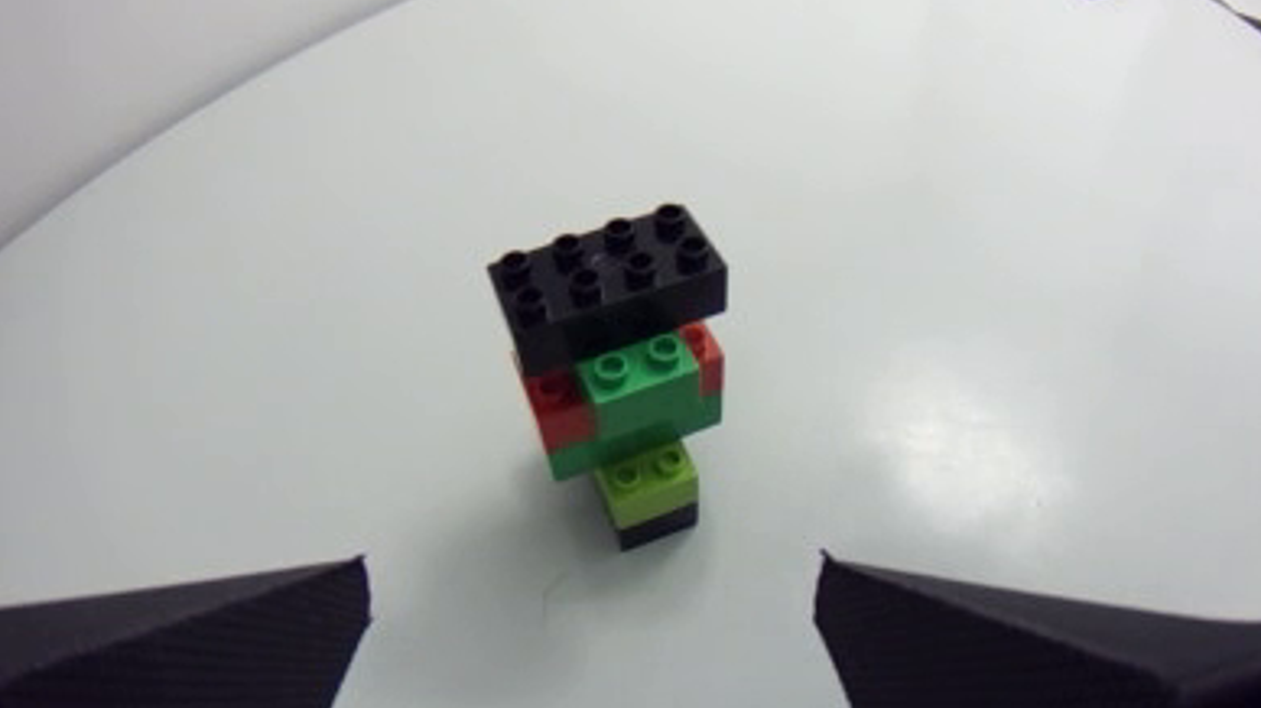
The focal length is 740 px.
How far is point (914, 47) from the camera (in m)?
0.489
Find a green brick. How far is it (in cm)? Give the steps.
Location: (645, 479)
Endpoints: (606, 499), (694, 468)
Size in the image = √((694 - 606)² + (499 - 468)²) = 93 px
Physical size ≈ 3.2 cm
Depth = focal length × physical size / size in the image = 740 × 3.2 / 93 = 25.5 cm
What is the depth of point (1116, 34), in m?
0.507
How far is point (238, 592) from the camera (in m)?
0.077
